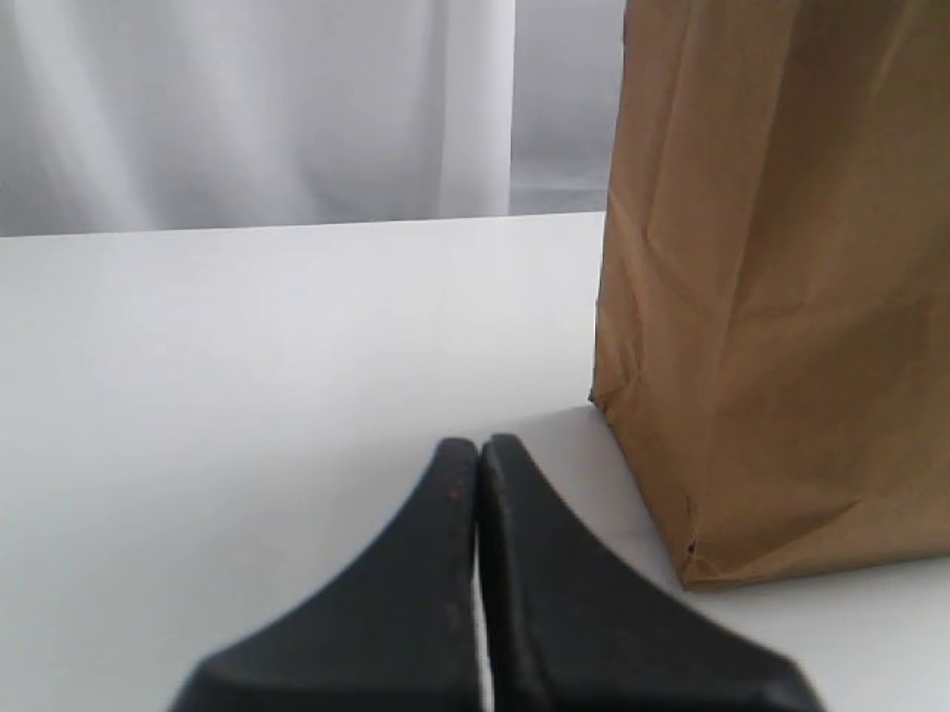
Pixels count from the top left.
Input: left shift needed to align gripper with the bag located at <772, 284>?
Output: no
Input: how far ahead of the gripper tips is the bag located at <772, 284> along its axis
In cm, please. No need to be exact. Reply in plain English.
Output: The bag located at <772, 284>: 13 cm.
